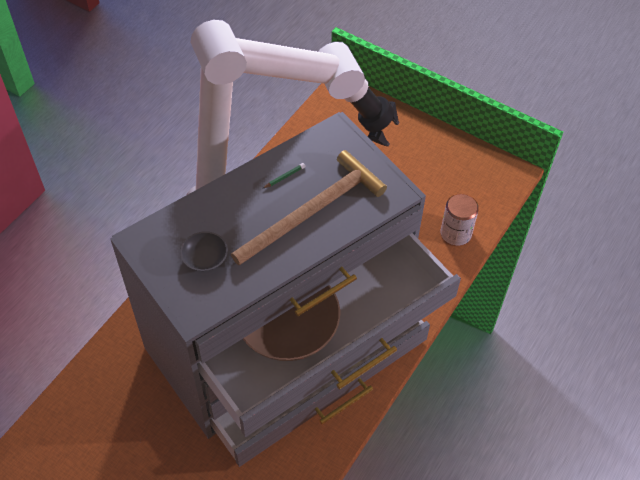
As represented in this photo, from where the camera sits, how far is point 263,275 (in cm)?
157.5

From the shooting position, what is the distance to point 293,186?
1685 millimetres

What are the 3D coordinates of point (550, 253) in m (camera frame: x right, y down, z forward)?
(0.795, 0.047, 3.131)

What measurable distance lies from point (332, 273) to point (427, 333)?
1.297 feet

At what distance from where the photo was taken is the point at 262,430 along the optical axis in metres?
1.785

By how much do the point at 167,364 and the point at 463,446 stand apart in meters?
1.246

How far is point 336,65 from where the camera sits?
5.972ft

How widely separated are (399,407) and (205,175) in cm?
123.1

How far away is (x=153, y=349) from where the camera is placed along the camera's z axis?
1857 millimetres

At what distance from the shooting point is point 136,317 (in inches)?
72.06

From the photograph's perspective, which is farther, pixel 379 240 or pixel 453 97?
pixel 453 97

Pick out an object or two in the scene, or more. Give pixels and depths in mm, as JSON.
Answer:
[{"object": "bowl", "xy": [204, 251], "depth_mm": 1596}, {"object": "can", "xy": [459, 219], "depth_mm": 2032}]

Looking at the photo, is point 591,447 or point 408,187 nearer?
point 408,187

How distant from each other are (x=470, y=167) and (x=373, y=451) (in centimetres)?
96.2

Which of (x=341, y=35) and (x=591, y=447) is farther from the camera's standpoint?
(x=591, y=447)

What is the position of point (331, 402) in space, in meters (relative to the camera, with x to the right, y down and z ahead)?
(0.024, 0.335, 1.869)

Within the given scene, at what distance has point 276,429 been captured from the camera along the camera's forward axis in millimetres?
1780

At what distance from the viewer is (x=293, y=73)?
175.2 cm
